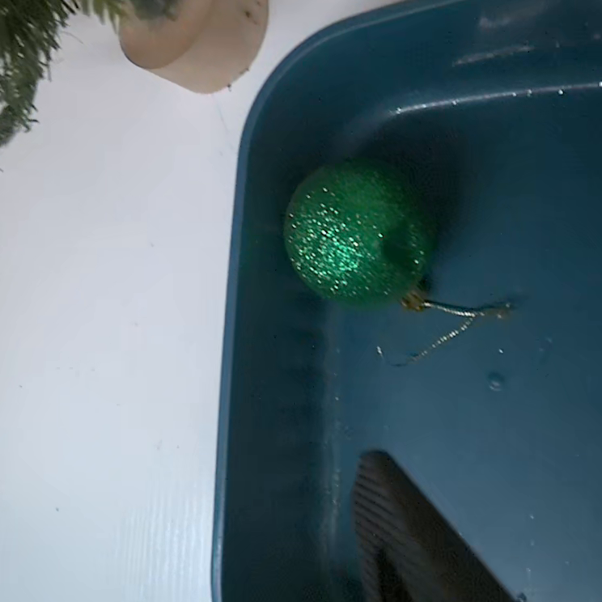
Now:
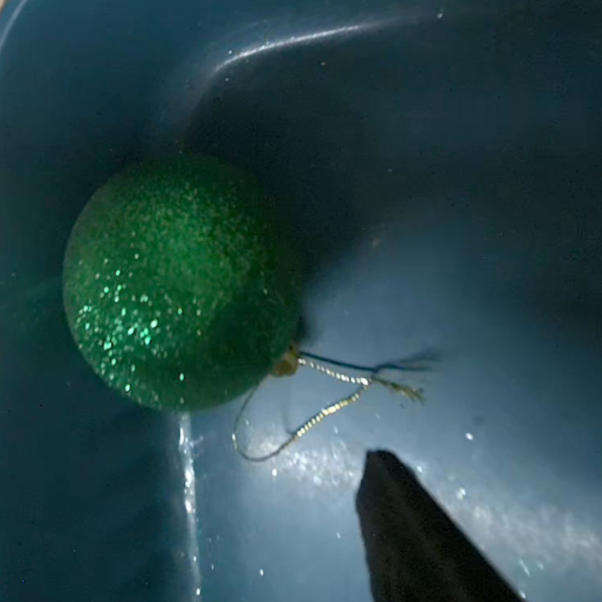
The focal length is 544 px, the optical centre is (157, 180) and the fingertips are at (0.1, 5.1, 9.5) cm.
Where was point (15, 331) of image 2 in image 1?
[253, 246]
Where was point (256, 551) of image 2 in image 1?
[384, 415]
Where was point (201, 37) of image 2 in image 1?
[376, 99]
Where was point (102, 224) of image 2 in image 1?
[316, 190]
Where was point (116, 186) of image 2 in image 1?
[323, 172]
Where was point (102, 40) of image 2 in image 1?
[321, 91]
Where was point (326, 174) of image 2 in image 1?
[451, 184]
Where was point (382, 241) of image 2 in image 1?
[484, 226]
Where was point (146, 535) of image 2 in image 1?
[304, 386]
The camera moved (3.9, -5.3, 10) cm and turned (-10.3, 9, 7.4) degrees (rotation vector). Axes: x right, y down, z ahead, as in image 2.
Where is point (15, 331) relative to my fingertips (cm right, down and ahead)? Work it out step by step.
In image 1: (253, 246)
Lens distortion: small
Without the rotation = (253, 246) rotated by (10.3, -9, -7.4) degrees = (168, 140)
Shift in y = 140 - 331 = -191 px
Pixels from centre = 140 - 180 = -40 px
Depth = (focal length * move down - pixels from centre * move ahead) / shift = (544 * (-5.3) - (-40) * 10) / (-191) = (-2883.2 - (-400)) / (-191) = -2483.2 / (-191) = 13.0 cm
Right of the camera ≈ -3.4 cm
Down from the camera ≈ 3.4 cm
Offset = (right, down, depth) - fingertips = (-3.4, 3.4, 13.0) - (0.1, 5.1, 9.5) = (-3.5, -1.7, 3.5) cm
Would closing now pinch that exact spot? no
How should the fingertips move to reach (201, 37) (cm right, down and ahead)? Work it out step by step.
In image 1: (376, 99)
Lens distortion: small
Without the rotation = (376, 99) rotated by (10.3, -9, -7.4) degrees = (271, -21)
Shift in x = 271 - 201 = 70 px
Pixels from centre = 271 - 157 = 114 px
Depth = (focal length * move right - pixels from centre * move ahead) / shift = (544 * 3.9 - 114 * 10) / 70 = (2121.6 - 1140) / 70 = 981.6 / 70 = 14.0 cm
Right of the camera ≈ 1.1 cm
Down from the camera ≈ -3.4 cm
Offset = (right, down, depth) - fingertips = (1.1, -3.4, 14.0) - (0.1, 5.1, 9.5) = (1.0, -8.5, 4.5) cm
Would closing now pinch that exact spot? no
